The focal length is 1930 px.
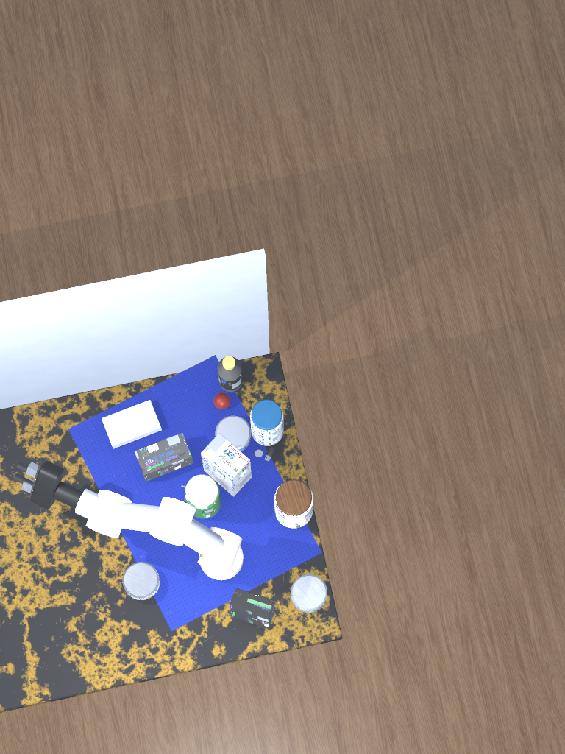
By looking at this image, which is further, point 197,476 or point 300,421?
point 300,421

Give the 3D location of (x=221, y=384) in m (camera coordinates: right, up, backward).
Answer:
(-0.147, -0.018, -4.605)

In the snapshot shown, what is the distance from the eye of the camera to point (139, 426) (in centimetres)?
457.3

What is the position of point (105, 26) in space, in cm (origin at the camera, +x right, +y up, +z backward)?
(-52.2, 103.3, -569.0)

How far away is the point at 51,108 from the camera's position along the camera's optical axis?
221.19 inches

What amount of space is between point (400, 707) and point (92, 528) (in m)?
1.221

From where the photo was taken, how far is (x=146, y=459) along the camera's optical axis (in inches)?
177.47

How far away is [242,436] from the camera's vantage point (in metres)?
4.557

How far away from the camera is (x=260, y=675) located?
5.160 m

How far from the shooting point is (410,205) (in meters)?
5.530

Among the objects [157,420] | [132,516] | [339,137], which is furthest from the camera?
[339,137]

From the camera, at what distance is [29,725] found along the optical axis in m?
5.126

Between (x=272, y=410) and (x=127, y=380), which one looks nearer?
(x=272, y=410)

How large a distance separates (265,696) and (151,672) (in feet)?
2.523

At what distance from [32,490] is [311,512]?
649 millimetres

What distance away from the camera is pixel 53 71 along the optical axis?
18.539ft

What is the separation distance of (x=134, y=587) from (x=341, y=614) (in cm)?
91.1
